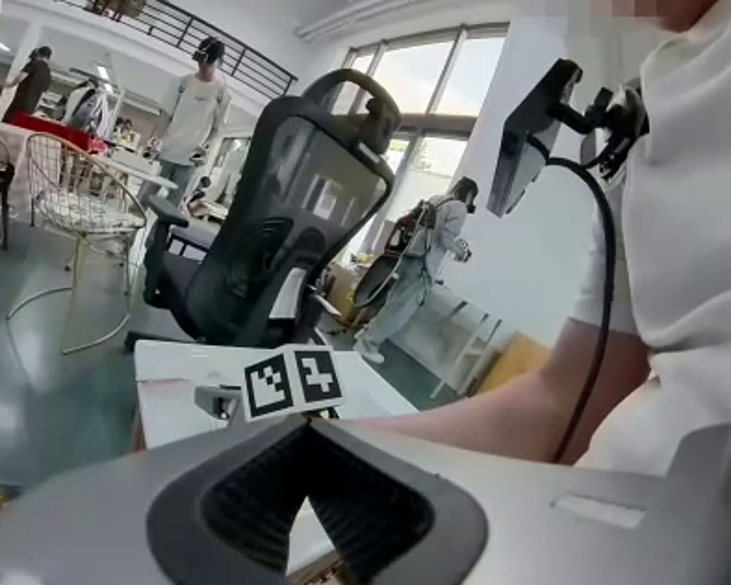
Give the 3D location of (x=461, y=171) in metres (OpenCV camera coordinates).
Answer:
(1.018, -1.223, 2.777)

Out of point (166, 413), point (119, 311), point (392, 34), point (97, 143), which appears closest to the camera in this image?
point (166, 413)

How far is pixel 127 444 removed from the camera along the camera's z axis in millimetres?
580

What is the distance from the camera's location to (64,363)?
0.63 m

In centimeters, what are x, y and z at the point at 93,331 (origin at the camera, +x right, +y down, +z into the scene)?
(-113.0, 18.3, 83.7)

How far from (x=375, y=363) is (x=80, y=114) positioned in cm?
317.1

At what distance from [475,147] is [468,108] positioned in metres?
0.82

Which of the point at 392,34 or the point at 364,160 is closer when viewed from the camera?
the point at 364,160

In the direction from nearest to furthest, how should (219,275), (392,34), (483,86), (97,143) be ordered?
(219,275) → (97,143) → (483,86) → (392,34)

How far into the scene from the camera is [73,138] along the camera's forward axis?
1284 mm

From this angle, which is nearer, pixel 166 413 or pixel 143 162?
pixel 166 413

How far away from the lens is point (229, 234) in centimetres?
60.9

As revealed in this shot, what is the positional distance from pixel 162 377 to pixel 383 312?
1.74 m

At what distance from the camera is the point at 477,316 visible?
7.590ft

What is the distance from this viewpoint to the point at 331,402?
0.26 metres

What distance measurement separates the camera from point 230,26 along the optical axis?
336.1cm

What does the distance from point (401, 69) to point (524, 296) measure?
3.80 m

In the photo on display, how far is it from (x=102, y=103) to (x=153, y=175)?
1.40 meters

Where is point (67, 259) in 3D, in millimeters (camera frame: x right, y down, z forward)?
(-1778, -193, 1101)

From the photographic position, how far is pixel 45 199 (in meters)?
0.58

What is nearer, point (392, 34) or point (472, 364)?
point (472, 364)

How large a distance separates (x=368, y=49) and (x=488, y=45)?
2.35 m

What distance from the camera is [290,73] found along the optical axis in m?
4.39
